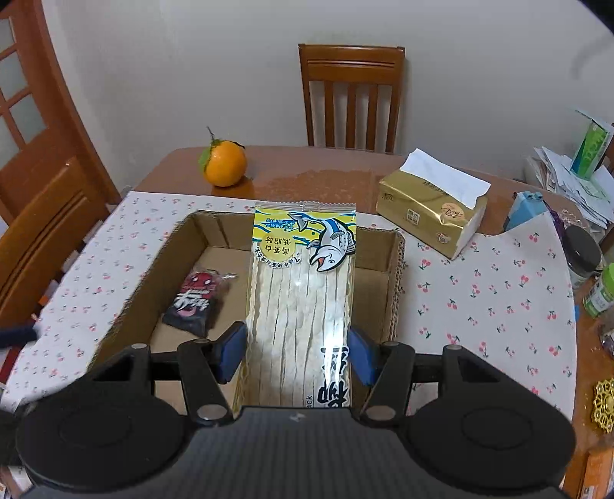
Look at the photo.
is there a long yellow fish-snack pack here Yes.
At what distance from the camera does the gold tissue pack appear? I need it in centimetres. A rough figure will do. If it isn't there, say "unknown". 31
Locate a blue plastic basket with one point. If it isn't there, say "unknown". unknown
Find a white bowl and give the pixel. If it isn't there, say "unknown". unknown
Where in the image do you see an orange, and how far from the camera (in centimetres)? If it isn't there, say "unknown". x=225, y=163, 44 centimetres
